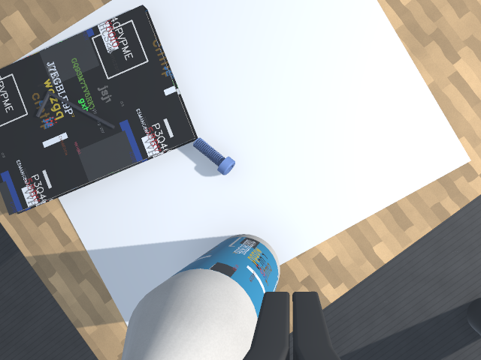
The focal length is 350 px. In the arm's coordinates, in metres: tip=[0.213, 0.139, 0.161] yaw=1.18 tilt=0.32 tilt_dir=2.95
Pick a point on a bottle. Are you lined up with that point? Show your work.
Bottle: at (206, 305)
Going straight down, the gripper lands at: (306, 224)
Gap right in the image ≈ -0.042 m
Gap up in the image ≈ -0.017 m
Image right, in the arm's axes = (cos(yaw), sin(yaw)) = (cos(1.18), sin(1.18)) = (0.381, 0.925)
Image up, in the arm's axes = (-sin(yaw), cos(yaw)) = (-0.925, 0.381)
Move = gap right · image right + gap up · image up = -0.042 · (0.381, 0.925) + (-0.017) · (-0.925, 0.381) = (0.000, -0.045) m
Target = tip + move = (0.213, 0.139) + (0.000, -0.045) = (0.213, 0.094) m
Length of the move = √(0.000² + (-0.045)²) = 0.045 m
Lined up (within 0.02 m)? 0.045 ≥ 0.02, so no
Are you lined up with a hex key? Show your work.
Hex key: at (72, 105)
Going straight down, the gripper lands at: (306, 224)
Gap right in the image ≈ -0.201 m
Gap up in the image ≈ 0.105 m
Image right, in the arm's axes = (cos(yaw), sin(yaw)) = (cos(1.18), sin(1.18)) = (0.381, 0.925)
Image up, in the arm's axes = (-sin(yaw), cos(yaw)) = (-0.925, 0.381)
Move = gap right · image right + gap up · image up = -0.201 · (0.381, 0.925) + 0.105 · (-0.925, 0.381) = (-0.174, -0.146) m
Target = tip + move = (0.213, 0.139) + (-0.174, -0.146) = (0.039, -0.007) m
Length of the move = √((-0.174)² + (-0.146)²) = 0.227 m
Lined up (within 0.02 m)? 0.227 ≥ 0.02, so no
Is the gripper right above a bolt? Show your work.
Bolt: at (215, 156)
Going straight down, the gripper lands at: (306, 224)
Gap right in the image ≈ -0.076 m
Gap up in the image ≈ 0.059 m
Image right, in the arm's axes = (cos(yaw), sin(yaw)) = (cos(1.18), sin(1.18)) = (0.381, 0.925)
Image up, in the arm's axes = (-sin(yaw), cos(yaw)) = (-0.925, 0.381)
Move = gap right · image right + gap up · image up = -0.076 · (0.381, 0.925) + 0.059 · (-0.925, 0.381) = (-0.084, -0.048) m
Target = tip + move = (0.213, 0.139) + (-0.084, -0.048) = (0.129, 0.091) m
Length of the move = √((-0.084)² + (-0.048)²) = 0.097 m
Lined up (within 0.02 m)? 0.097 ≥ 0.02, so no
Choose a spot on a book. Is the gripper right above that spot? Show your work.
Book: at (66, 138)
Going straight down, the gripper lands at: (306, 224)
Gap right in the image ≈ -0.209 m
Gap up in the image ≈ 0.077 m
Image right, in the arm's axes = (cos(yaw), sin(yaw)) = (cos(1.18), sin(1.18)) = (0.381, 0.925)
Image up, in the arm's axes = (-sin(yaw), cos(yaw)) = (-0.925, 0.381)
Move = gap right · image right + gap up · image up = -0.209 · (0.381, 0.925) + 0.077 · (-0.925, 0.381) = (-0.151, -0.164) m
Target = tip + move = (0.213, 0.139) + (-0.151, -0.164) = (0.062, -0.025) m
Length of the move = √((-0.151)² + (-0.164)²) = 0.223 m
Lined up (within 0.02 m)? 0.223 ≥ 0.02, so no
